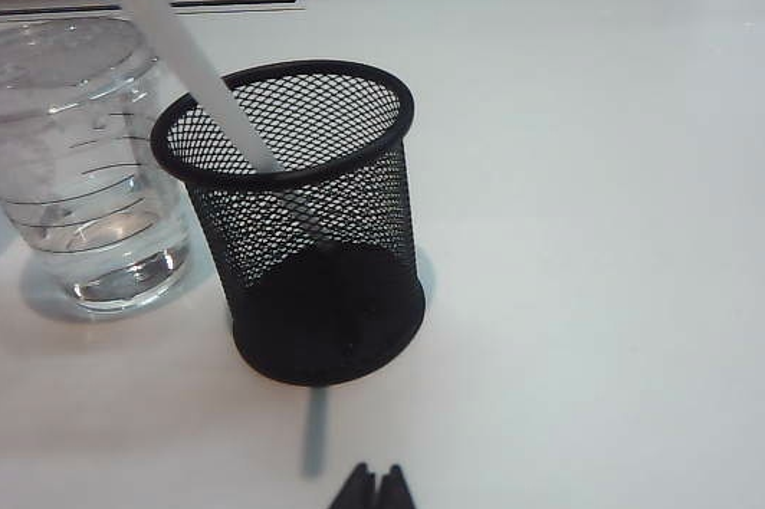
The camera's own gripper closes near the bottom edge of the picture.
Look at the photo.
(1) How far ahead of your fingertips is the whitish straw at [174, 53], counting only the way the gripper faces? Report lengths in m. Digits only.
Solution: 0.074
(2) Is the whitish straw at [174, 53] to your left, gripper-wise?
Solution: yes
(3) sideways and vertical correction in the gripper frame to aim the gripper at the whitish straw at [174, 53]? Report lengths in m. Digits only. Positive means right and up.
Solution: (-0.048, 0.043)
